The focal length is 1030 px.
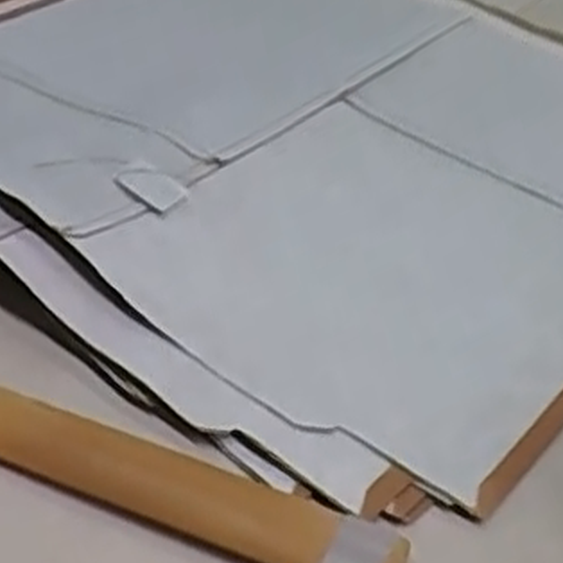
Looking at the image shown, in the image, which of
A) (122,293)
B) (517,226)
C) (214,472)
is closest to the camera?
(214,472)

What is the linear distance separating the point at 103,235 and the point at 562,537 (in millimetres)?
220

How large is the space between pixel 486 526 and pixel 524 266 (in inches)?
5.30

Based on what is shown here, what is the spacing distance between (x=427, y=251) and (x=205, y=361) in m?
0.111

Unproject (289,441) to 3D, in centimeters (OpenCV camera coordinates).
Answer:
(0.3, 5.9, 37.4)

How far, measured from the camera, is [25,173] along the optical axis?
0.466 meters

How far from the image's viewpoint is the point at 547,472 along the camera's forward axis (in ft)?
1.221

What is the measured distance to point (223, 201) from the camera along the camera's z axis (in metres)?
0.475

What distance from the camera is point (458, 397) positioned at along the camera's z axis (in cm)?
39.0

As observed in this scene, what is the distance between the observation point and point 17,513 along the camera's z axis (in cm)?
35.2

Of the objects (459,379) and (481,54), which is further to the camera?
(481,54)

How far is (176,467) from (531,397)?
0.451ft

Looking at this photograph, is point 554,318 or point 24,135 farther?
point 24,135

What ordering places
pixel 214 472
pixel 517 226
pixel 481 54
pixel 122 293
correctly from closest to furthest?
pixel 214 472, pixel 122 293, pixel 517 226, pixel 481 54

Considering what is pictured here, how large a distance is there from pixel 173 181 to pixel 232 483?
16.5cm

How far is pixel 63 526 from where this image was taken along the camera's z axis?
348 mm

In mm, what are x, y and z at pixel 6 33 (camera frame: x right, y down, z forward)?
(-165, -148, 627)

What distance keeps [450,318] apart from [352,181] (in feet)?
0.306

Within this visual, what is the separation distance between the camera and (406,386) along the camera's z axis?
0.393 metres

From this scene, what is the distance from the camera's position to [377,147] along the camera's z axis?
0.511 m

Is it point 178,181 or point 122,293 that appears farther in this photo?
point 178,181

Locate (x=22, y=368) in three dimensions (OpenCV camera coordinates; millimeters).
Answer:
(-102, 34, 398)

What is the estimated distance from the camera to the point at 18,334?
0.417m
